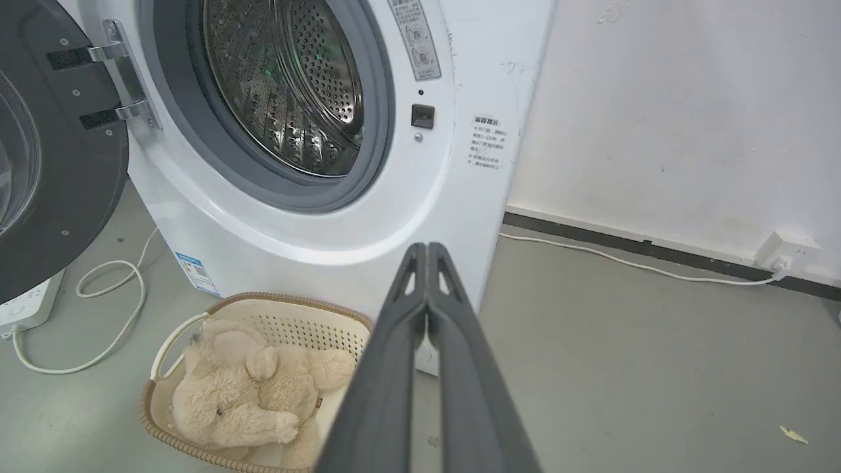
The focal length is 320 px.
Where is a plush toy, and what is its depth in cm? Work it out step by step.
Pixel: (223, 421)
Opposite edges: (227, 321), (238, 446)
Size in the image = sqrt((238 - 227)^2 + (446 - 321)^2) = 125 px
Real size: about 16.5 cm
Depth = focal length * real size / size in the image = 320 * 16.5 / 125 = 42.2 cm
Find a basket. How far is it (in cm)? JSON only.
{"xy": [305, 322], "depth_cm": 56.3}
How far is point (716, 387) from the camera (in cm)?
59.3
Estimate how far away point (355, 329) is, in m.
0.533
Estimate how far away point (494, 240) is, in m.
0.352
